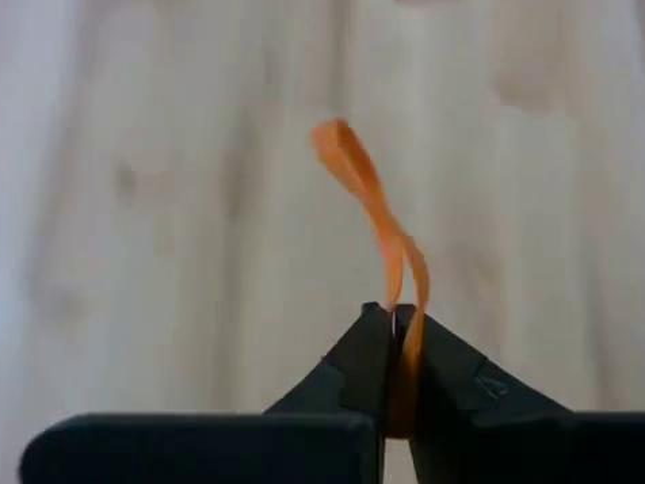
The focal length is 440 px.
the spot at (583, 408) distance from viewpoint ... 0.203 m.
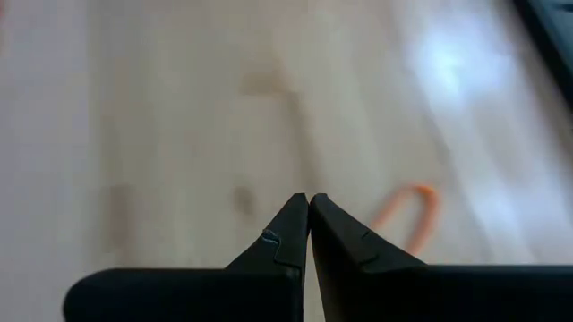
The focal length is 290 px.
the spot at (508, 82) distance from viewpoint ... 0.238 m.
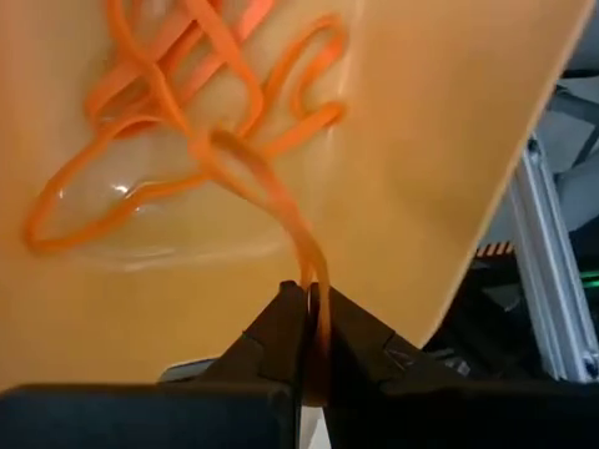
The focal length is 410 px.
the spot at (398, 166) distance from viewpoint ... 0.150 m.
